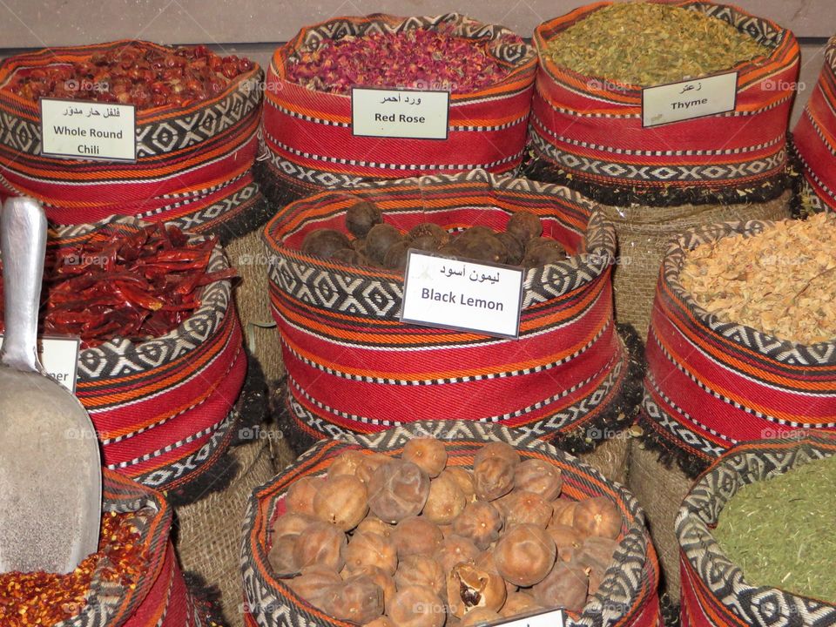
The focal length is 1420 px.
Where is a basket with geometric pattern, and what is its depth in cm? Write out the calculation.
Position in the image: (448, 363)
Edges: (273, 306), (617, 334)
Size in the image = √((617 − 273)² + (334 − 306)²) = 345 px
Physical size ≈ 30.0 cm
Depth = focal length × physical size / size in the image = 1420 × 30.0 / 345 = 123.5 cm
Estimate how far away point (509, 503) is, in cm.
112.0
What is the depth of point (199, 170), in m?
1.409
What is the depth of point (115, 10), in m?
1.611
